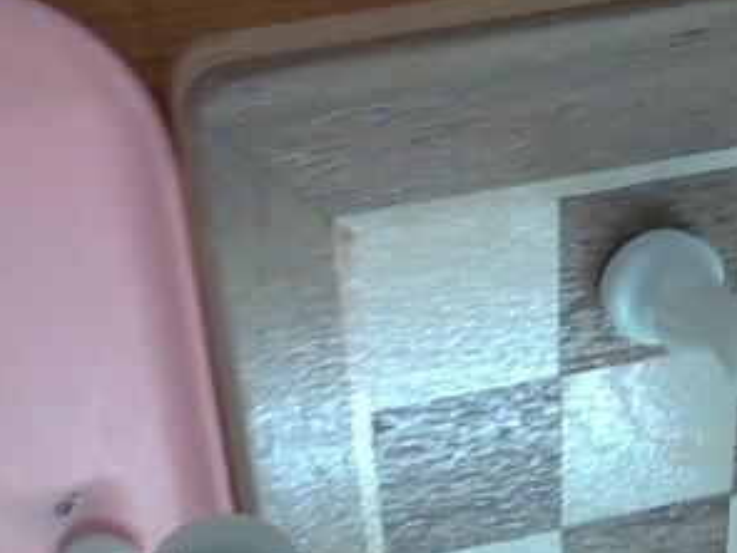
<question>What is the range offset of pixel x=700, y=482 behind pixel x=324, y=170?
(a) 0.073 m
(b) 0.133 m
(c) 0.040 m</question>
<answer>c</answer>
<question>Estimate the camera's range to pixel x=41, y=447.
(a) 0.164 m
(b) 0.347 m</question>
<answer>a</answer>
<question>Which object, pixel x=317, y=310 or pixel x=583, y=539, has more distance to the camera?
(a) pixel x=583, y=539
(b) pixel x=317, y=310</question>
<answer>a</answer>
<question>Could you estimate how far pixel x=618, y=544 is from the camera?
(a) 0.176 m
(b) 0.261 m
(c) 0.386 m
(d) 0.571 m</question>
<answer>a</answer>
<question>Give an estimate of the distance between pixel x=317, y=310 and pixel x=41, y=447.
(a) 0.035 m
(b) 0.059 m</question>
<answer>b</answer>
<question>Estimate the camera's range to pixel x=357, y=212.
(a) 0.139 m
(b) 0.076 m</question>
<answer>a</answer>
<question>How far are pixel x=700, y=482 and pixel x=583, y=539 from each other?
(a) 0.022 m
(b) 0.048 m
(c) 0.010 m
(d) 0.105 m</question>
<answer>a</answer>
